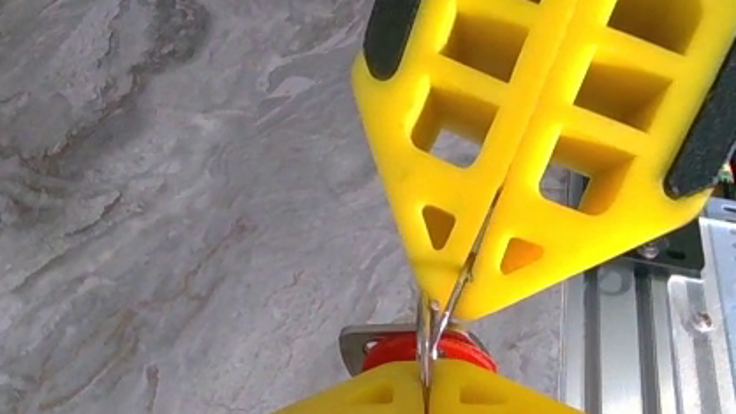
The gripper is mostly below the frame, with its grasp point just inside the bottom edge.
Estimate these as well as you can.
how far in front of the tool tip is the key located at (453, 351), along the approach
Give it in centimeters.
0.6 centimetres
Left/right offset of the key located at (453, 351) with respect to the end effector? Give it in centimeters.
right 0.4 centimetres
